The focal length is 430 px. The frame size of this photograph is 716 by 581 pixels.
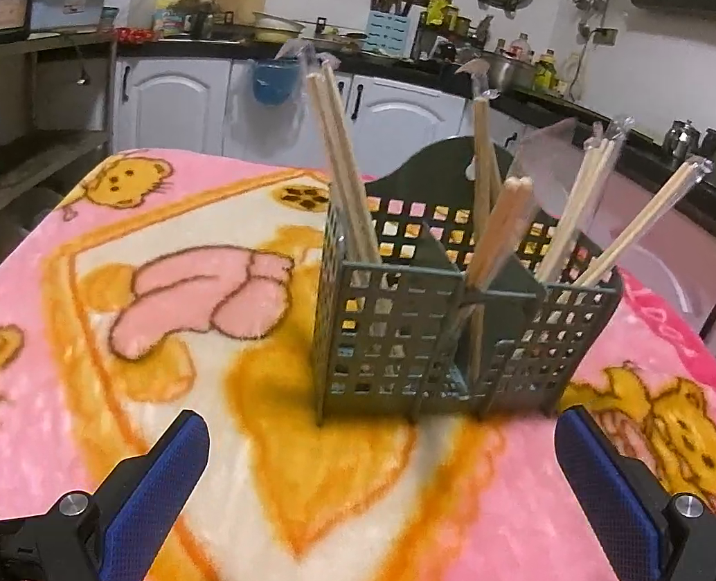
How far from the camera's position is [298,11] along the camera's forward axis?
1575 mm

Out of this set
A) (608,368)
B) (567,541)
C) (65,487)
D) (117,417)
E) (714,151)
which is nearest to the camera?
(65,487)

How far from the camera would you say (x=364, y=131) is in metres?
1.398

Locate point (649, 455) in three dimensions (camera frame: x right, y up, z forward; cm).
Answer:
(22.1, -12.5, 25.2)

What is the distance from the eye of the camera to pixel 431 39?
1.629 m

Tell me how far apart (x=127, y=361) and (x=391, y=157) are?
1341mm

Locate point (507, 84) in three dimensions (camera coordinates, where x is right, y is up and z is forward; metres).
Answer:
(0.531, 0.752, 1.349)

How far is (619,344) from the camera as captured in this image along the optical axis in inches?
14.95

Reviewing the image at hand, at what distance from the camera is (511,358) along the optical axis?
0.797 feet

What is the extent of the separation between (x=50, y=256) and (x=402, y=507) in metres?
0.371

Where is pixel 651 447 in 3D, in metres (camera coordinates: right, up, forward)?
(0.229, -0.122, 0.260)

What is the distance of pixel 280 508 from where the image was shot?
19.0 centimetres

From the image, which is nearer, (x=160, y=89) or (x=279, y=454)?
(x=279, y=454)

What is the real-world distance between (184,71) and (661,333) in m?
1.464

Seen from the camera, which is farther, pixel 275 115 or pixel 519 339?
pixel 275 115

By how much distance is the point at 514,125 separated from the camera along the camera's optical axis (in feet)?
3.474

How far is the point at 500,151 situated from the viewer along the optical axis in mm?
247

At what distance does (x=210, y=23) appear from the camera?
143.9 centimetres

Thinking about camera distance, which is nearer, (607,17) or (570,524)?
(570,524)

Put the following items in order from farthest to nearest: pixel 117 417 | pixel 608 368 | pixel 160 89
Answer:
1. pixel 160 89
2. pixel 608 368
3. pixel 117 417

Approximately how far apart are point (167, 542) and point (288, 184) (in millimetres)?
498

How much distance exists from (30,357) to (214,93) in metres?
1.281

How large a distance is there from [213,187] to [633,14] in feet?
5.495
